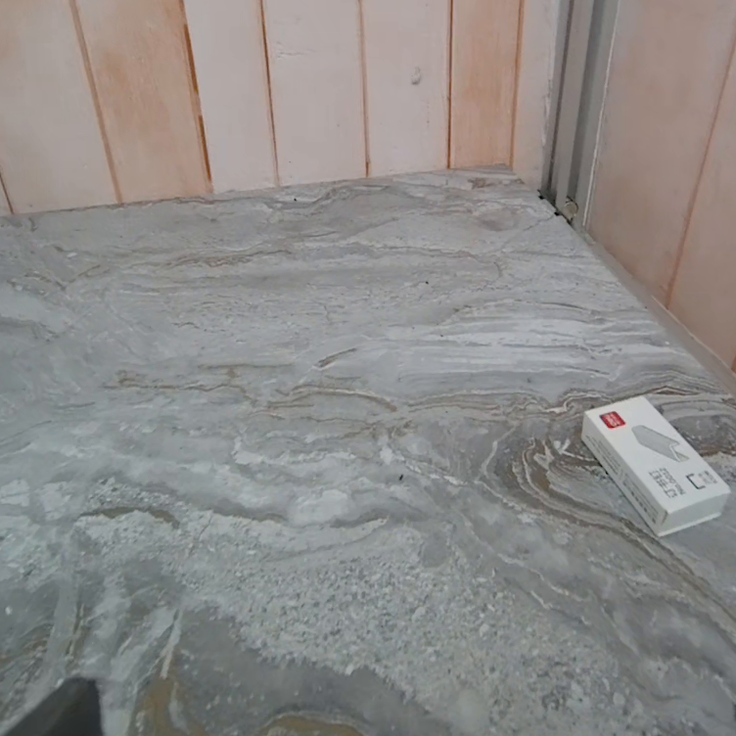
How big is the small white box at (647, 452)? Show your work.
Physical span ≈ 5.6 cm
Opposite edges: (611, 404), (699, 522)
Apparent span = √((699 − 611)² + (522 − 404)²) = 147 px
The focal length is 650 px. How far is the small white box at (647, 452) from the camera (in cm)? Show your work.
Distance = focal length × physical span ÷ apparent span = 650 × 5.6 ÷ 147 = 24.8 cm
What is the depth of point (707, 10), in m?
0.392
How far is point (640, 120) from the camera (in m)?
0.468
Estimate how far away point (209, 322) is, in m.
0.360
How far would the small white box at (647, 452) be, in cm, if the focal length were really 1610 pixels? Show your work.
Distance = focal length × physical span ÷ apparent span = 1610 × 5.6 ÷ 147 = 61.3 cm
